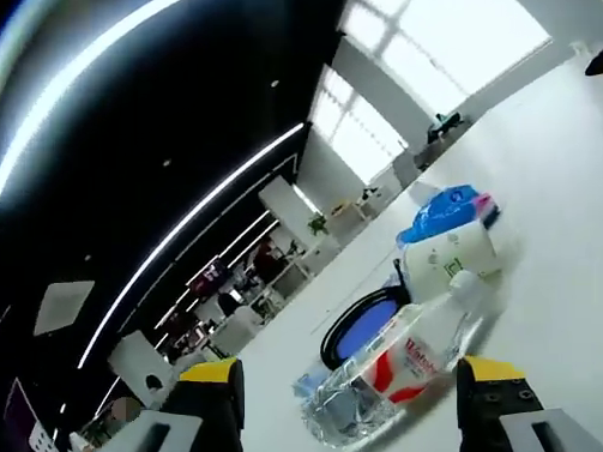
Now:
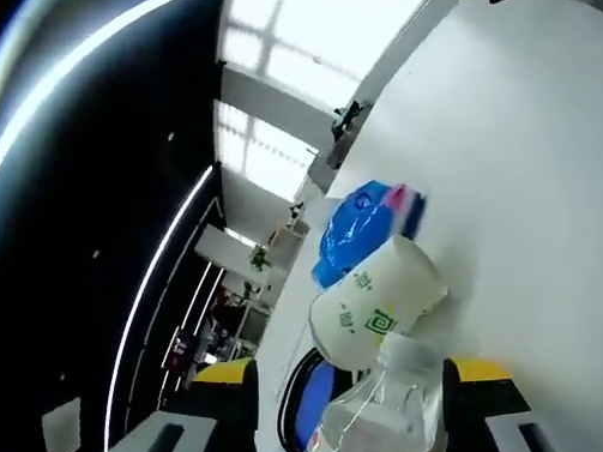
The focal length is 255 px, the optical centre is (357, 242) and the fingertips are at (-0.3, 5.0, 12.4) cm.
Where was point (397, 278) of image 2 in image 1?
[474, 244]
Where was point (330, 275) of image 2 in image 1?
[419, 236]
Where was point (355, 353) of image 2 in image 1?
[429, 284]
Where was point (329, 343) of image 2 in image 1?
[413, 273]
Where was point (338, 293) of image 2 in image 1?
[431, 242]
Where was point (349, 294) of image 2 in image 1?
[440, 244]
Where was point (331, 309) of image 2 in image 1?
[422, 252]
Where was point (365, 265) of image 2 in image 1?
[454, 230]
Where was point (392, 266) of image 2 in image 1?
[473, 236]
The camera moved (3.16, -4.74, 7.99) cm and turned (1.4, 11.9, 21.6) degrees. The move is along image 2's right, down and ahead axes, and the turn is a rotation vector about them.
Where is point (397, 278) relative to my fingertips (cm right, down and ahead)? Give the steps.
Same point in image 1: (474, 244)
Lens distortion: too large to triangulate
Estimated depth ≈ 15.8 cm
Right of the camera = (x - centre x) · depth / focal length = (397 - 357) · 15.8 / 255 = 2.5 cm
Down from the camera = (y - centre y) · depth / focal length = (278 - 242) · 15.8 / 255 = 2.2 cm
From the fingertips = (right, down, depth) - fingertips = (2.5, 2.2, 15.8) - (-0.3, 5.0, 12.4) = (2.8, -2.8, 3.4) cm
Between the fingers? no
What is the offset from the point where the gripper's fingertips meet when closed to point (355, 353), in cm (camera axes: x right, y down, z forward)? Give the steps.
Same point in image 1: (429, 284)
Lens distortion: too large to triangulate
Estimated depth ≈ 16.4 cm
Right of the camera ≈ -0.1 cm
Down from the camera ≈ 7.6 cm
From the fingertips = (right, down, depth) - fingertips = (-0.1, 7.6, 16.4) - (-0.3, 5.0, 12.4) = (0.2, 2.6, 4.0) cm
Between the fingers? no
